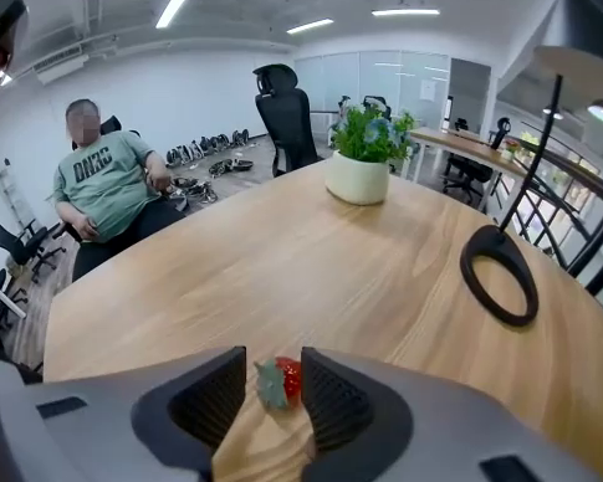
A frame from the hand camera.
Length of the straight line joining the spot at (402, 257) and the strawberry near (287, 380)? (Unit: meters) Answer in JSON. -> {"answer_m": 0.213}
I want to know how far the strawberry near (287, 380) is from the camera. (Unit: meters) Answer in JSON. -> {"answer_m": 0.118}
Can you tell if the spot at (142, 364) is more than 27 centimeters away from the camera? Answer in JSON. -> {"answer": false}
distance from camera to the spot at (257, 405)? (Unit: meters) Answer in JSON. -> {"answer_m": 0.113}
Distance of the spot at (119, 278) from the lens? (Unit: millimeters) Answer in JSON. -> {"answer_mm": 205}
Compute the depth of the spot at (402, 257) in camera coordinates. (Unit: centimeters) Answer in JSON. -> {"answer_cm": 24.8}
